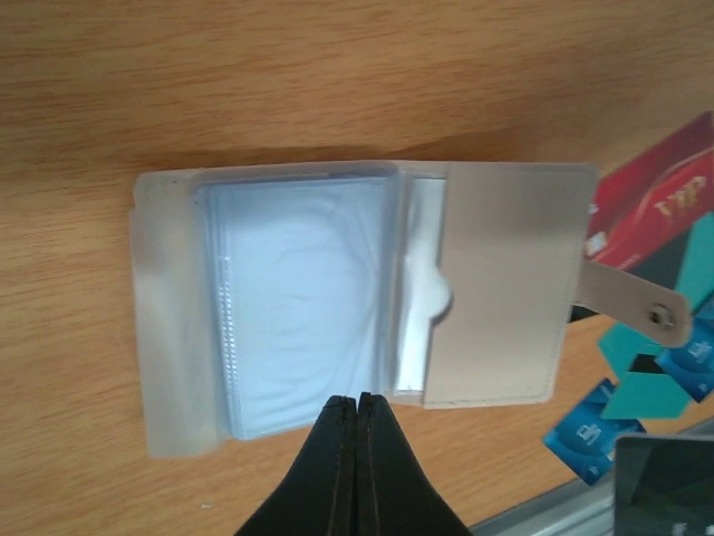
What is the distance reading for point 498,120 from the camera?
0.526 ft

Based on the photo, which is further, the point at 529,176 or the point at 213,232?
the point at 529,176

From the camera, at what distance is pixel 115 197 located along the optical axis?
0.127 m

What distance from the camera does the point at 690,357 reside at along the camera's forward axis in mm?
270

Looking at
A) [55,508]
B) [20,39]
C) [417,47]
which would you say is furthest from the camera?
[55,508]

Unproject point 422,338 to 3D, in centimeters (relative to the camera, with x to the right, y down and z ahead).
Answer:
(2.7, 2.9, 17.3)

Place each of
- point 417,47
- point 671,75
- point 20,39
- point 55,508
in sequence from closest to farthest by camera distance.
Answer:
point 20,39 → point 417,47 → point 55,508 → point 671,75

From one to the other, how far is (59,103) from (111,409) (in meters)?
0.101

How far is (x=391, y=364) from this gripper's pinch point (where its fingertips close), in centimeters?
8.2

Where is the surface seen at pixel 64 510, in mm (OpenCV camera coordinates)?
(-108, 92, 162)

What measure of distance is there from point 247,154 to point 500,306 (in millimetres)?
111

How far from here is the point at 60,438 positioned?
150 mm

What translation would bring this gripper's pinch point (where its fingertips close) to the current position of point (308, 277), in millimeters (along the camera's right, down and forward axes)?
(-15, -30, 49)

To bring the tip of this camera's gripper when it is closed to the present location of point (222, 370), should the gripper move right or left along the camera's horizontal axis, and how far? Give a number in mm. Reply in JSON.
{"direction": "left", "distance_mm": 44}

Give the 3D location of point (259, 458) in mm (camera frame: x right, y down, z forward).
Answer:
(-40, 82, 184)

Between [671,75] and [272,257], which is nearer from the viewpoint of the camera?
[272,257]

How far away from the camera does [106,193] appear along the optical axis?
0.125 m

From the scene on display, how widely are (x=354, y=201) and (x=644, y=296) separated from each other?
11.6 cm

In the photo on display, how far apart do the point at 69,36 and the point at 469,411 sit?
0.216m

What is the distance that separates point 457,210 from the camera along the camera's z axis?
156 millimetres

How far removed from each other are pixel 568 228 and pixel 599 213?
0.146ft

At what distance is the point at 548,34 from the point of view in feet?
0.504

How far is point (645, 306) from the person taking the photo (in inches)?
6.39

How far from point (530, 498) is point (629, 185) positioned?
7.92 inches

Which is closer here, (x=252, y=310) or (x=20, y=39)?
(x=20, y=39)

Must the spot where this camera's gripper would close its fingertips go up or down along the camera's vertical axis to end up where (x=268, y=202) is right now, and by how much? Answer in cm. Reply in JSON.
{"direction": "up", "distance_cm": 5.2}

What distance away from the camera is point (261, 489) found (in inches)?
7.55
